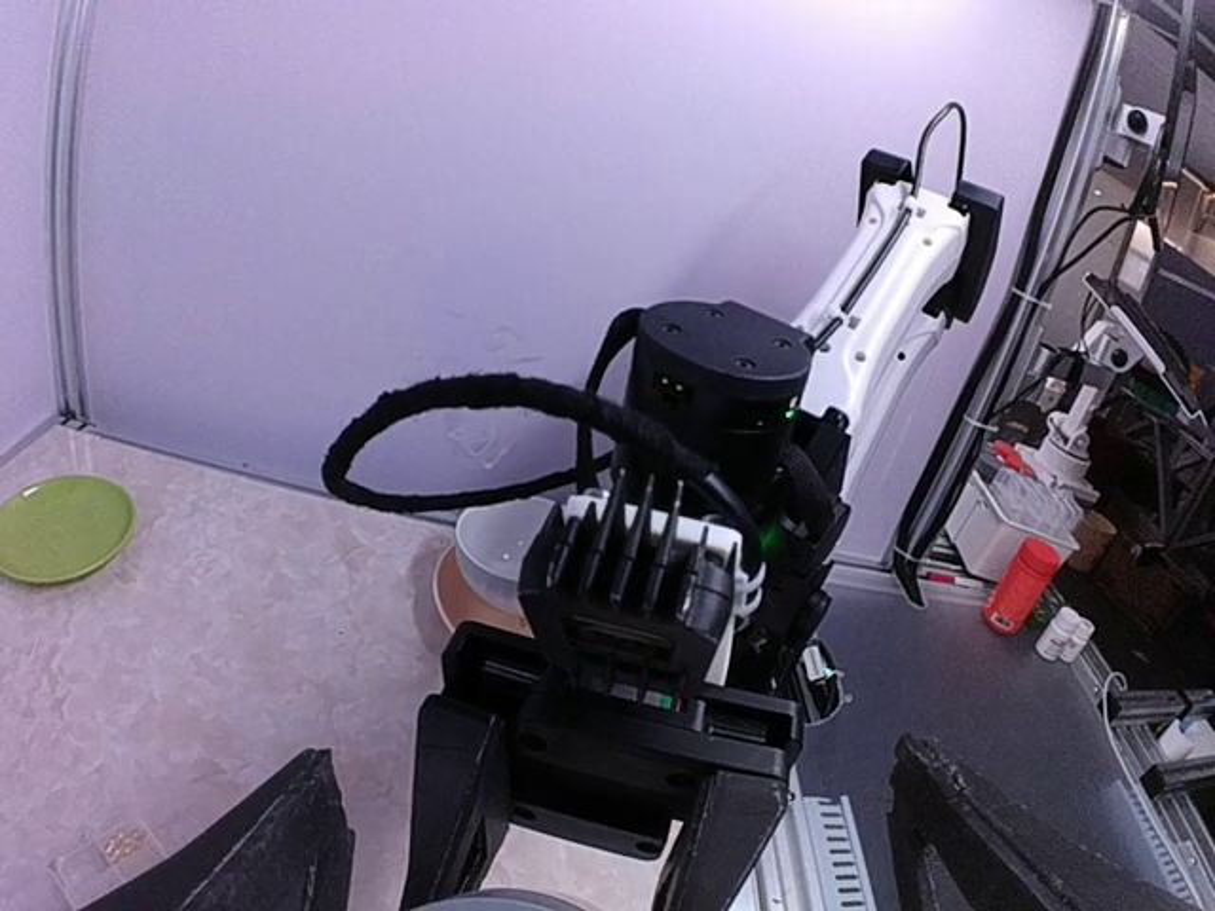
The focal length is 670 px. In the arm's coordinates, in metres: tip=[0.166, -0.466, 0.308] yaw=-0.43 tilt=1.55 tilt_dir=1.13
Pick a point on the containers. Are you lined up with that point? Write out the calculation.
Containers: pixel (99, 855)
Where the gripper would land if lowered straight down: below the image
Error right in the image ~ -0.234 m
Error up in the image ~ 0.066 m
Image right, in the arm's axes = (cos(yaw), sin(yaw)) = (cos(-0.43), sin(-0.43)) = (0.909, -0.417)
Image up, in the arm's axes = (-sin(yaw), cos(yaw)) = (0.417, 0.909)
Move = error right * image right + error up * image up = -0.234 * (0.909, -0.417) + 0.066 * (0.417, 0.909) = (-0.185, 0.158) m
Target = tip + move = (0.166, -0.466) + (-0.185, 0.158) = (-0.019, -0.308) m
Distance to move = sqrt((-0.185)**2 + 0.158**2) = 0.243 m
Lined up (within 0.02 m)? 0.243 >= 0.02, so no
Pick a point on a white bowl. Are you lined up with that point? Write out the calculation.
White bowl: pixel (498, 547)
Where the gripper would land if lowered straight down: below the image
Error right in the image ~ -0.034 m
Error up in the image ~ 0.363 m
Image right, in the arm's axes = (cos(yaw), sin(yaw)) = (cos(-0.43), sin(-0.43)) = (0.909, -0.417)
Image up, in the arm's axes = (-sin(yaw), cos(yaw)) = (0.417, 0.909)
Move = error right * image right + error up * image up = -0.034 * (0.909, -0.417) + 0.363 * (0.417, 0.909) = (0.120, 0.344) m
Target = tip + move = (0.166, -0.466) + (0.120, 0.344) = (0.286, -0.122) m
Distance to move = sqrt(0.120**2 + 0.344**2) = 0.364 m
Lined up (within 0.02 m)? 0.364 >= 0.02, so no
